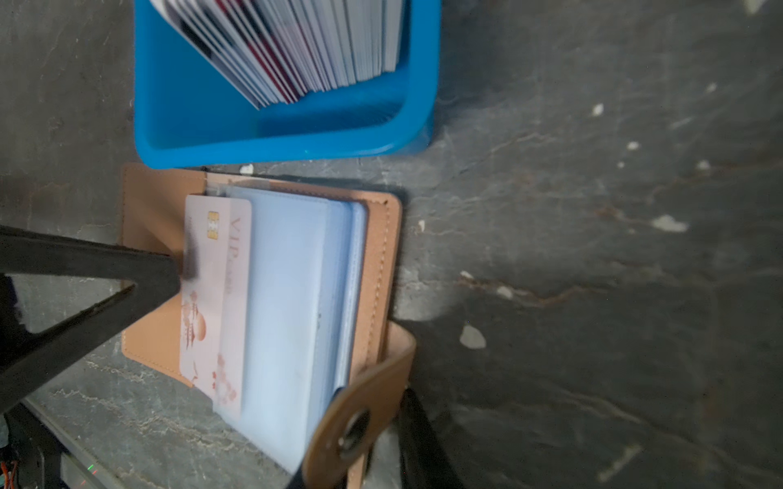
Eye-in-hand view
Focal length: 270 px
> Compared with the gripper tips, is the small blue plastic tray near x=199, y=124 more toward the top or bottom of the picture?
top
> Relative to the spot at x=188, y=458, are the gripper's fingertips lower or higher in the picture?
higher
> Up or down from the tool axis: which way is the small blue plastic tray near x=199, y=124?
up
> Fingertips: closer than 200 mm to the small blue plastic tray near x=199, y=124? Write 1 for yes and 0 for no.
1
